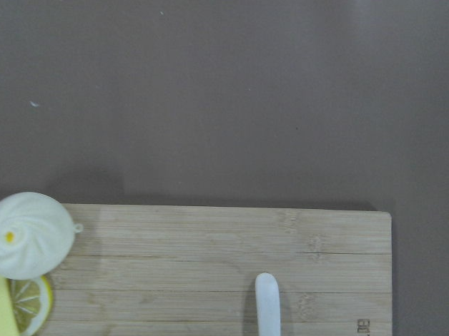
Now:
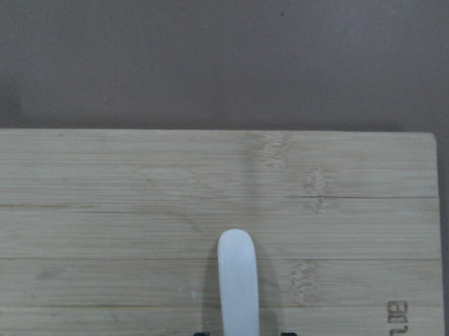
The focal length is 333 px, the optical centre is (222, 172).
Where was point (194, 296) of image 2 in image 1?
[238, 315]
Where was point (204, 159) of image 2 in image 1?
[246, 227]
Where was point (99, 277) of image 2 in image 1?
[179, 302]
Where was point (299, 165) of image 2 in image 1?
[305, 232]
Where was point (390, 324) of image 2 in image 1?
[359, 334]
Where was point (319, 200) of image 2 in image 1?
[318, 254]
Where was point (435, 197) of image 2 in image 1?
[389, 253]
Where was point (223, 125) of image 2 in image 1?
[256, 202]
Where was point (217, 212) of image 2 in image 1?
[254, 262]
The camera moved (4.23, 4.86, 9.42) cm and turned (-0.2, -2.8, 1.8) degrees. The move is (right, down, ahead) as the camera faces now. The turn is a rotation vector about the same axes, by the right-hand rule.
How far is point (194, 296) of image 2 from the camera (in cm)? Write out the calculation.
Same point in image 1: (238, 315)
Lens distortion: small
Without the rotation = (238, 315) rotated by (0.2, 2.8, -1.8) degrees = (259, 313)
Parallax in x = 259 - 194 = 65 px
Pixels from centre = 259 - 222 = 37 px
Depth = (focal length * move right - pixels from centre * move ahead) / parallax = (333 * 4.23 - 37 * 9.42) / 65 = (1408.59 - 348.54) / 65 = 1060.05 / 65 = 16.3 cm
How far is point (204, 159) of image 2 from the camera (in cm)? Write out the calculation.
Same point in image 1: (246, 227)
Lens distortion: small
Without the rotation = (246, 227) rotated by (0.2, 2.8, -1.8) degrees = (264, 225)
Parallax in y = 225 - 159 = 66 px
Pixels from centre = 225 - 172 = 53 px
Depth = (focal length * move down - pixels from centre * move ahead) / parallax = (333 * 4.86 - 53 * 9.42) / 66 = (1618.38 - 499.26) / 66 = 1119.12 / 66 = 17.0 cm
